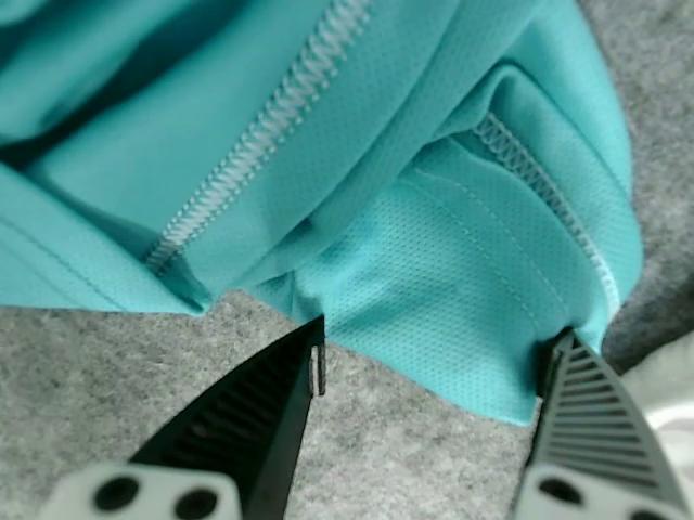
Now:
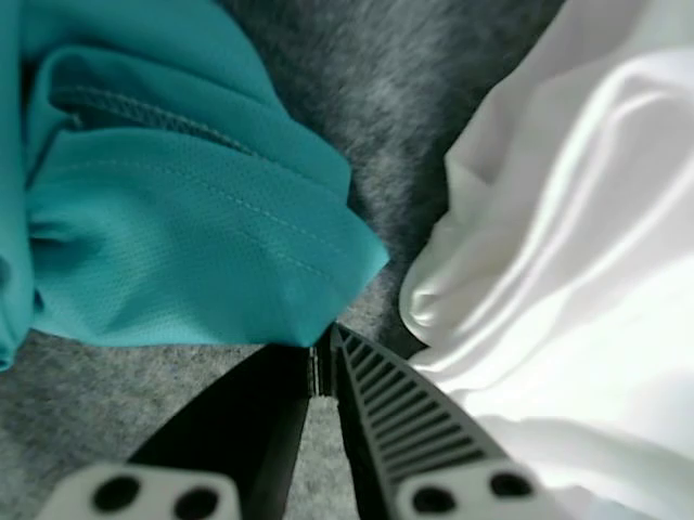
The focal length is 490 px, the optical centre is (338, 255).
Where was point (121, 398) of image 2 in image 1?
hidden
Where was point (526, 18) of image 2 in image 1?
out of view
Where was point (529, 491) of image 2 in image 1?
on the gripper
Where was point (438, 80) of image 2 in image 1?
out of view
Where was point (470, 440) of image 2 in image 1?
on the gripper
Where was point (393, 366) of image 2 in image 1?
on the gripper
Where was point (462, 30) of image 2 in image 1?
out of view
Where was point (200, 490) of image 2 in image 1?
on the gripper
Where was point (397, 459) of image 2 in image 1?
on the gripper
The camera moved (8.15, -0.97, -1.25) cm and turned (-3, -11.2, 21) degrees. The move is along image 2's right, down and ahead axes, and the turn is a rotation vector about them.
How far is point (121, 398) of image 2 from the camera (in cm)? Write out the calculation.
In image 1: hidden, so can't triangulate
Depth by eye ≈ 15.2 cm
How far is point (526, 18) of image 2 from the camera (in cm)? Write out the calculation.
In image 1: out of view, so can't triangulate
Depth by eye ≈ 11.0 cm
